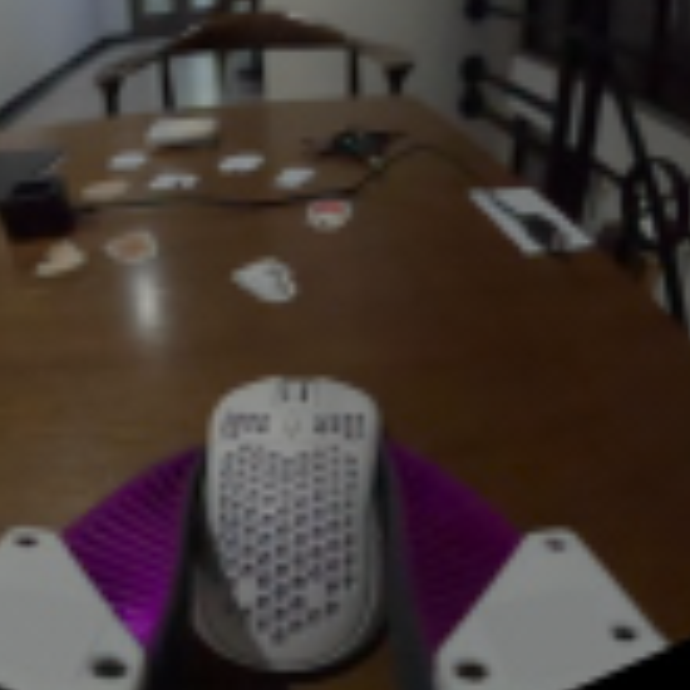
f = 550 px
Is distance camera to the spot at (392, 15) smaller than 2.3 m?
Yes.

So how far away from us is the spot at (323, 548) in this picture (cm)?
Approximately 13.4 cm.

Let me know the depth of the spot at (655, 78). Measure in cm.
Somewhere near 348.9 cm.

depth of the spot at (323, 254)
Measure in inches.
13.6 in from the camera.

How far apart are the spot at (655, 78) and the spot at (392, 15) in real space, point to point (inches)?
It's about 136.1 in.

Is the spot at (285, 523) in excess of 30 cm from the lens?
No.

